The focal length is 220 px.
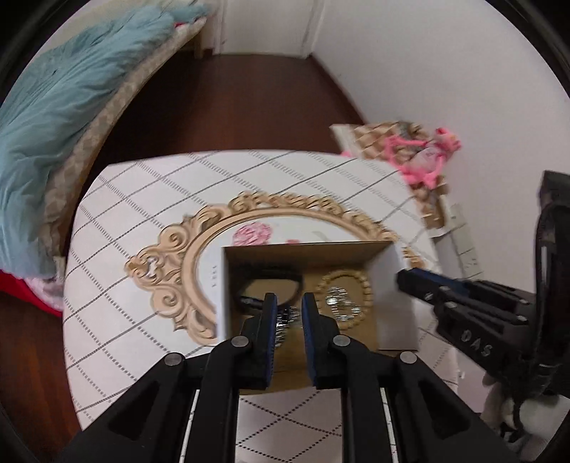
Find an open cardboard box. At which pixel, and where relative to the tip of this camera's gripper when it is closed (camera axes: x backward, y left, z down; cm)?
(388, 285), offset (-9.3, -11.4, 1.4)

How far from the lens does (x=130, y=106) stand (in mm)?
955

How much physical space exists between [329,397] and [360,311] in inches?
4.33

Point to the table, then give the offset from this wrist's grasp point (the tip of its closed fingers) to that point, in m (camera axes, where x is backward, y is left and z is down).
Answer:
[142, 199], offset (-0.126, 0.203, -0.095)

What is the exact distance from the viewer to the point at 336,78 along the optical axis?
1.306 meters

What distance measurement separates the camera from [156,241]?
0.780ft

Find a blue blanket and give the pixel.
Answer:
(53, 106)

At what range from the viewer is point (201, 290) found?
8.93 inches

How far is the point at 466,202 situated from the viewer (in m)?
0.563

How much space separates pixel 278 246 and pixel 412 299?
0.143 meters

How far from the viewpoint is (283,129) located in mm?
1043

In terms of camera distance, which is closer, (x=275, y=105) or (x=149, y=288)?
(x=149, y=288)

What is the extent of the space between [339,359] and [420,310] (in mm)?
267

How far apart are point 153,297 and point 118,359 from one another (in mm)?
94

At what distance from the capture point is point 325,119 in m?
1.159

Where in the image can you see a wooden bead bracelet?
(363,285)

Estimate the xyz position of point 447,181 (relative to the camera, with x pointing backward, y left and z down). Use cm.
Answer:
(-63.5, -60.4, -22.7)

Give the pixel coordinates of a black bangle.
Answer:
(281,276)

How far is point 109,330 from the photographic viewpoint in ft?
0.589

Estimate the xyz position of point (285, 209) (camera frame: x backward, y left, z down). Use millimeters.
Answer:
(-290, 1, -44)

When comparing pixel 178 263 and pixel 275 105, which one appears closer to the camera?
pixel 178 263

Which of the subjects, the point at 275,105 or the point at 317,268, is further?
the point at 275,105
